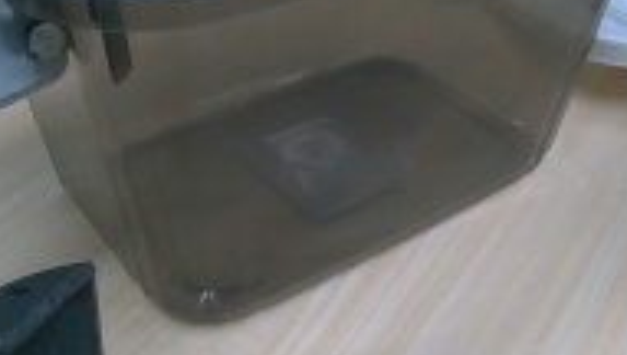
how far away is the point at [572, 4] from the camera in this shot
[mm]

263 mm

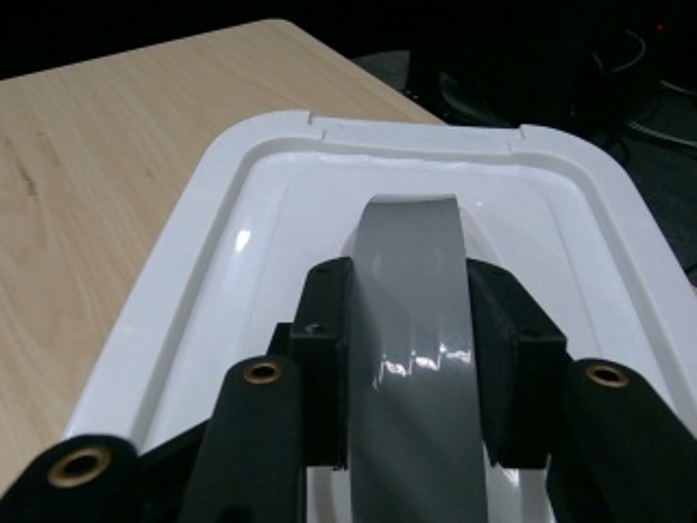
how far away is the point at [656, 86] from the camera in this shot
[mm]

1879 mm

